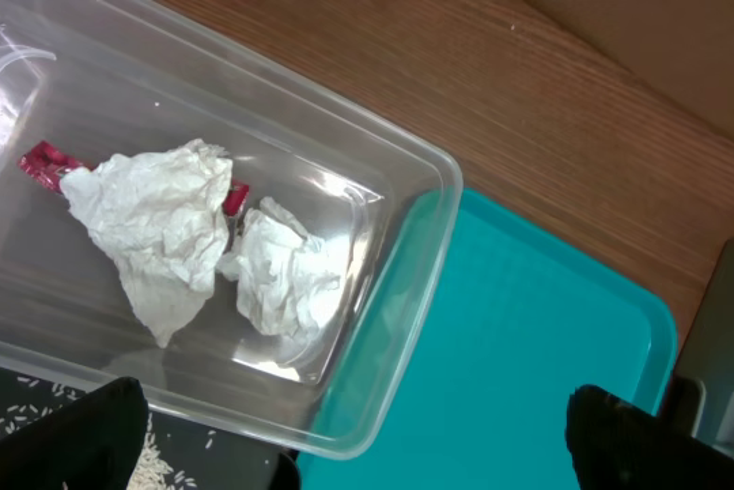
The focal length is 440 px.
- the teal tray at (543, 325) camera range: 40.0 cm.
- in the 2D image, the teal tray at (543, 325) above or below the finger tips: Above.
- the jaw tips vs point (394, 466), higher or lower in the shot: Higher.
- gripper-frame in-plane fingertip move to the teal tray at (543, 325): 16.8 cm to the right; 16.9 cm down.
